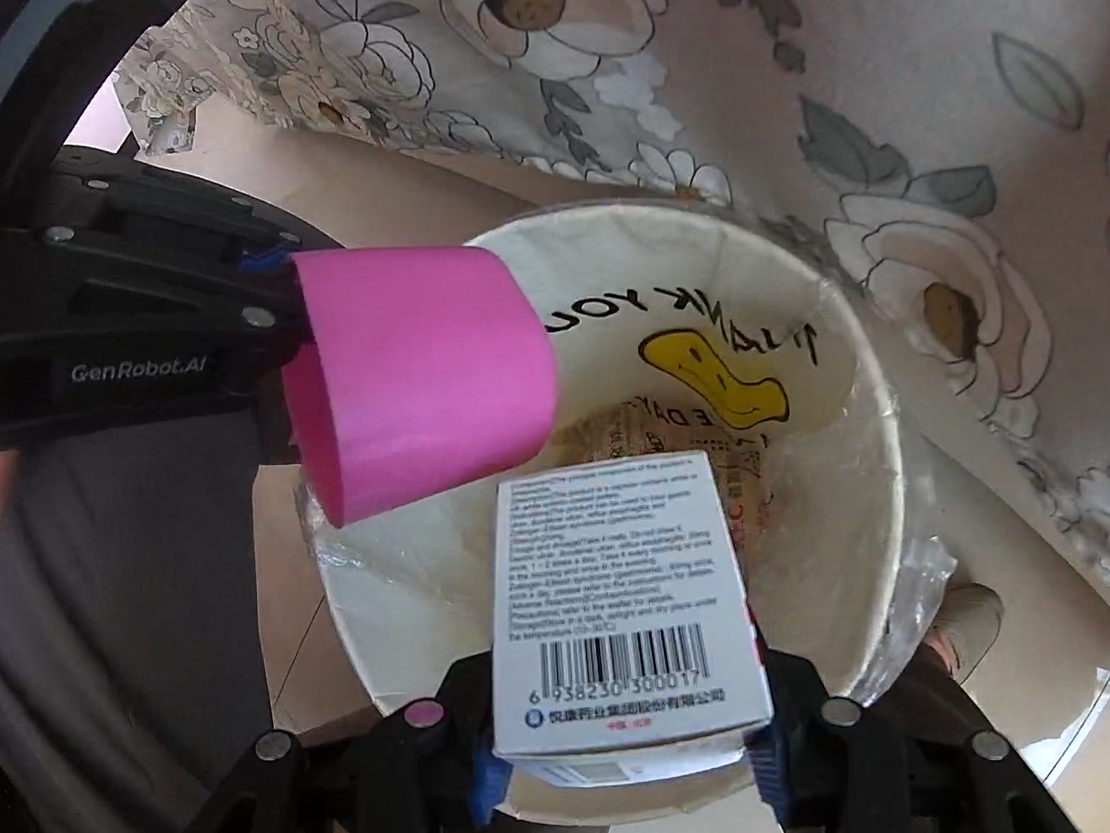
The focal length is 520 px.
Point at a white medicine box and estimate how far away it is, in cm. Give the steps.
Pixel: (624, 613)
Edges: (493, 643), (745, 602)
Span in pixels = √((745 − 493)² + (643 − 602)²) = 255 px
True span ≈ 4.2 cm
Depth = focal length × true span / span in pixels = 520 × 4.2 / 255 = 8.6 cm
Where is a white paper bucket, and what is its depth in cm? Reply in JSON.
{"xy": [877, 528], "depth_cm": 16.5}
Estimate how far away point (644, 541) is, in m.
0.091
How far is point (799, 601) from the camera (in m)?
0.242
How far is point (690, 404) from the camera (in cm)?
37.2
